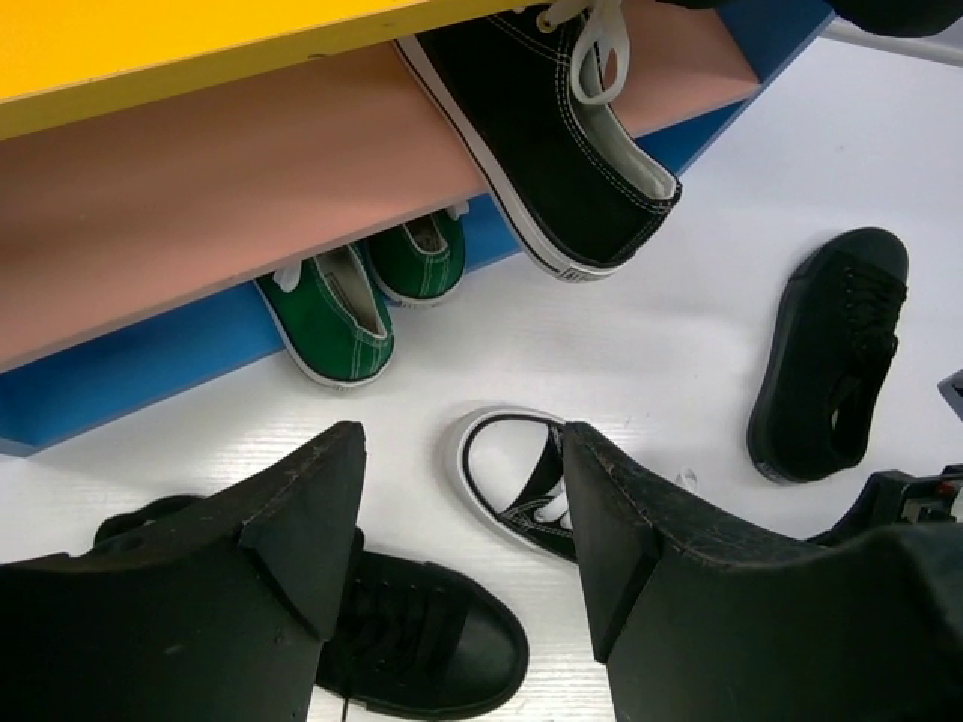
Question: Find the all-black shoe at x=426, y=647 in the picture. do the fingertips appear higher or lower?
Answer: higher

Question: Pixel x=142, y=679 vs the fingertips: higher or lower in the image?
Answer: lower

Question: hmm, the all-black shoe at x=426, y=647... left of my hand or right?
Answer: left

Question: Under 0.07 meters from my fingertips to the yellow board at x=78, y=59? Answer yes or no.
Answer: no

